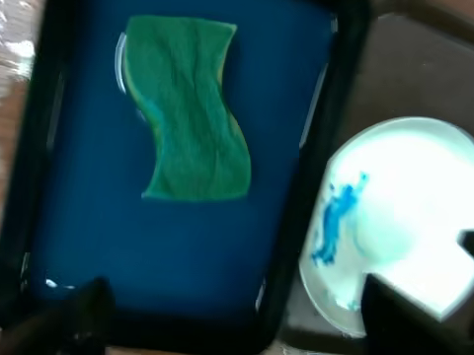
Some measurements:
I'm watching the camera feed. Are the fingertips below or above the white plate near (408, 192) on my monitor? Below.
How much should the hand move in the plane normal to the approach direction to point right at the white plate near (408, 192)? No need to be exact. 0.15 m to the right, then 0.06 m down.
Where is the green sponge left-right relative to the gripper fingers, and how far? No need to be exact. 0.04 m to the left.
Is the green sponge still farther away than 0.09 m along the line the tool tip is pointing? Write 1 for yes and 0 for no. 1
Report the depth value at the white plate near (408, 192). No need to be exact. 0.27 m.
